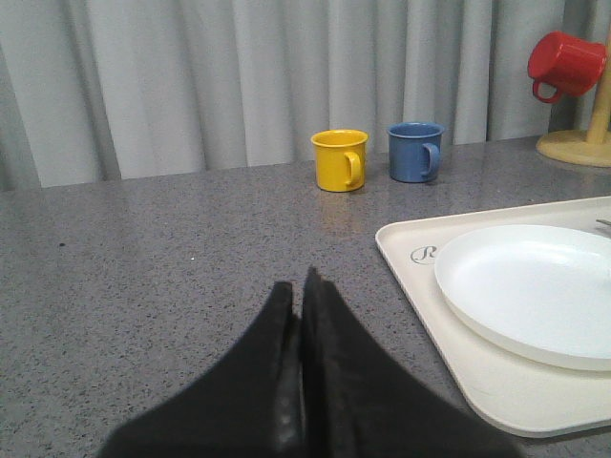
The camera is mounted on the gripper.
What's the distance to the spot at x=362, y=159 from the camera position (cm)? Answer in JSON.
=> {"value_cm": 61.2}
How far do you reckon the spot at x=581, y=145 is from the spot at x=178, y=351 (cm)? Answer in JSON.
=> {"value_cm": 65.2}
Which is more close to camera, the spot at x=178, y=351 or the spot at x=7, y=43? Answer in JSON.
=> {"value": "spot at x=178, y=351"}
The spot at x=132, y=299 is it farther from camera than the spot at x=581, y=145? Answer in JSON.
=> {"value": false}
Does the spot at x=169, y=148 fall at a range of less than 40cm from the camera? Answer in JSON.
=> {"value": false}
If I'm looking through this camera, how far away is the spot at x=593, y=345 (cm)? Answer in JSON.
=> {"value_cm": 33.0}
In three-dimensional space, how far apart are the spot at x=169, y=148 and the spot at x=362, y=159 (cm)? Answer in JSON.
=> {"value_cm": 30.6}
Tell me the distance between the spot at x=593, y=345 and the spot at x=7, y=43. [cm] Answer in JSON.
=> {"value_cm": 74.6}
